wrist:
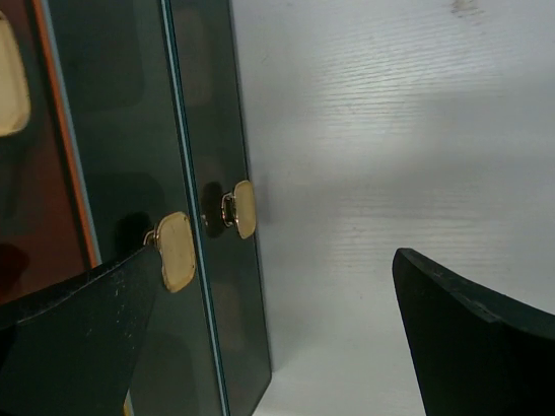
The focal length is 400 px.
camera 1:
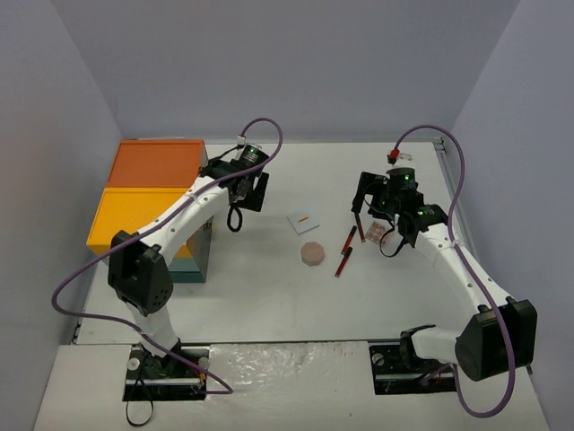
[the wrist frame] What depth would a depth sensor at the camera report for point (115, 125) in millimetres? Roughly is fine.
Approx. 174 mm.
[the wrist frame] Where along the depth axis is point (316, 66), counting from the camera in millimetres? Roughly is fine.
Approx. 277 mm.
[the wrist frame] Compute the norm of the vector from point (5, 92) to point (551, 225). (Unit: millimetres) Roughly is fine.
Approx. 294 mm.
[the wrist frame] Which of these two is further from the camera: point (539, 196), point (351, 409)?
Point (351, 409).
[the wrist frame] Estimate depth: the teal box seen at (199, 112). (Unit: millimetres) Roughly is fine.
Approx. 240 mm.
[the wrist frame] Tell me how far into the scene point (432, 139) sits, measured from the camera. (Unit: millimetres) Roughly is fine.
Approx. 262 mm.
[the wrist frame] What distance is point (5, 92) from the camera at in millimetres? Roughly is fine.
Approx. 123 mm.
